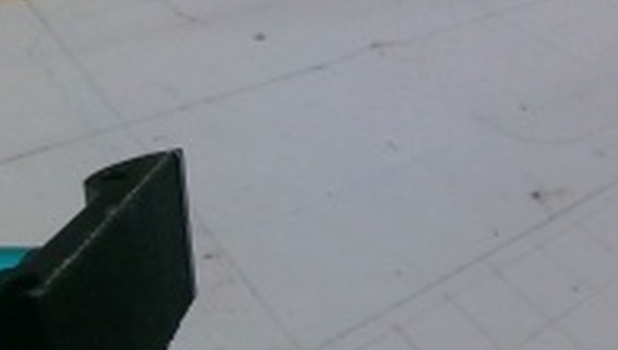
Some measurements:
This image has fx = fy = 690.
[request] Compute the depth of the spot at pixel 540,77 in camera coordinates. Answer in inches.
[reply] Estimated at 12 inches.
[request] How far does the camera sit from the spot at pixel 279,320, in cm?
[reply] That's 20 centimetres.
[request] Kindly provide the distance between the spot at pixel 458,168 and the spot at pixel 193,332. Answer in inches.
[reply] Roughly 4 inches in a straight line.
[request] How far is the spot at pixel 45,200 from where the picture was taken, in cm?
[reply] 23 centimetres from the camera.
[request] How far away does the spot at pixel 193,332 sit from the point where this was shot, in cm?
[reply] 19 centimetres or so.
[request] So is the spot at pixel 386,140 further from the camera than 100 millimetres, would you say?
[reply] Yep.
